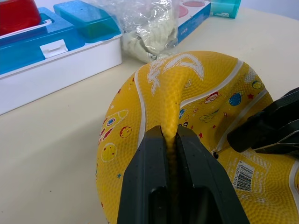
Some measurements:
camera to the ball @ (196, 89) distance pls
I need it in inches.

I'd say 4.5 inches.

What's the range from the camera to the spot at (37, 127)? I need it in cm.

I'd say 27.7 centimetres.

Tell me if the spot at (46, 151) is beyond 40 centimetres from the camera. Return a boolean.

False

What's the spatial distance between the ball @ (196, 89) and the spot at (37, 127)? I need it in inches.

It's about 10.3 inches.

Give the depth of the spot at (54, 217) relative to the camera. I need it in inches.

The depth is 7.3 inches.

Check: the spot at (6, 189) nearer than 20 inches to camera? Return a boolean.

True

